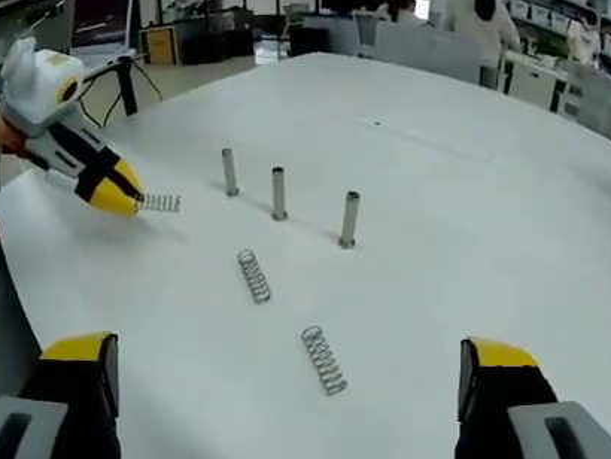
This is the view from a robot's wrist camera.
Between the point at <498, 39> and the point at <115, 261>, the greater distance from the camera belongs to the point at <498, 39>.
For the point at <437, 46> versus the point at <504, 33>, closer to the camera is the point at <437, 46>.
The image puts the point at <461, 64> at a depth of 102 cm.
